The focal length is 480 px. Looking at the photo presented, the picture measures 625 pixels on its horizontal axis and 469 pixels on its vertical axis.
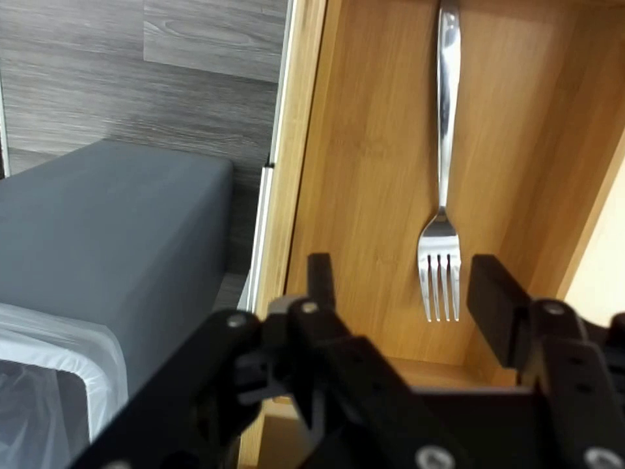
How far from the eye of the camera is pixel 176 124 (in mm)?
1035

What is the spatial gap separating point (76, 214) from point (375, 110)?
1.720 ft

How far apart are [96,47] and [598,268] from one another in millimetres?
992

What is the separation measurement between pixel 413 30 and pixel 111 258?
1.432ft

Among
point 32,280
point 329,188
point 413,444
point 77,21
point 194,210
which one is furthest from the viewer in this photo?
point 77,21

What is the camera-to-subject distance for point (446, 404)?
9.1 centimetres

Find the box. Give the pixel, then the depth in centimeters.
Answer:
(366, 142), 28.7 centimeters

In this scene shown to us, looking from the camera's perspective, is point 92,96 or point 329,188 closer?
point 329,188

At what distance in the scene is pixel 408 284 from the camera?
1.075ft

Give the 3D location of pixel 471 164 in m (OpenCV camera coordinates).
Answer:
(0.097, -0.043, 0.291)

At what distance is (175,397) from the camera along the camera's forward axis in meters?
0.091

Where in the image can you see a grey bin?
[92,215]

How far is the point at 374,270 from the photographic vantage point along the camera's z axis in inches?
12.84

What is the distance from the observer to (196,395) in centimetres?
9.1

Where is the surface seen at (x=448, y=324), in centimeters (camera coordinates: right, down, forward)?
(9.5, 6.3, 33.4)

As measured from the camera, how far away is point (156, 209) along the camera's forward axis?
28.41 inches

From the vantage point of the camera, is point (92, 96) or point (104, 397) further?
point (92, 96)

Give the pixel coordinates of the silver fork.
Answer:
(447,97)

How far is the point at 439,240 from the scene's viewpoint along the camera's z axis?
1.006 ft

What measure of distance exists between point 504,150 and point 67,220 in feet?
1.839
